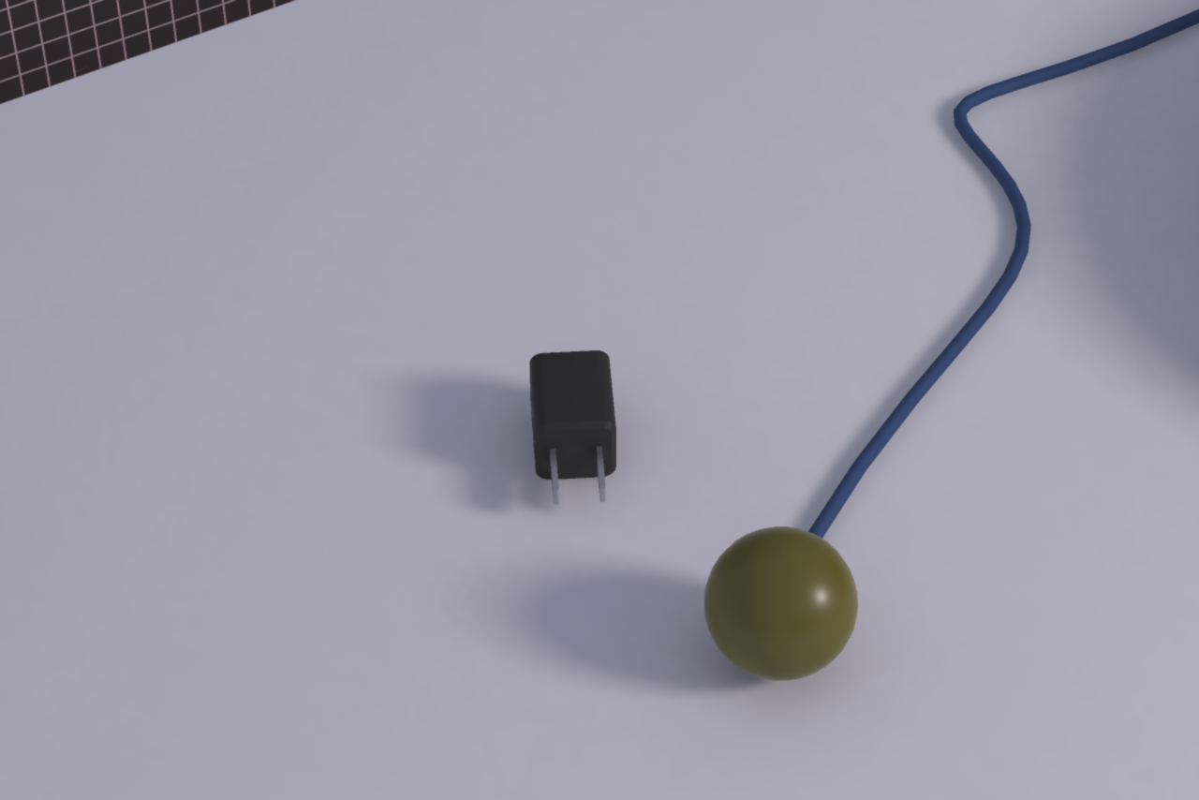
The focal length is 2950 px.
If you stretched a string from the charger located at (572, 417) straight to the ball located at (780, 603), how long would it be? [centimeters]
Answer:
9.4
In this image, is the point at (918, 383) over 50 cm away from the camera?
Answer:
Yes.
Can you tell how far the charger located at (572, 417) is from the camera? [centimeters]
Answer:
80.7
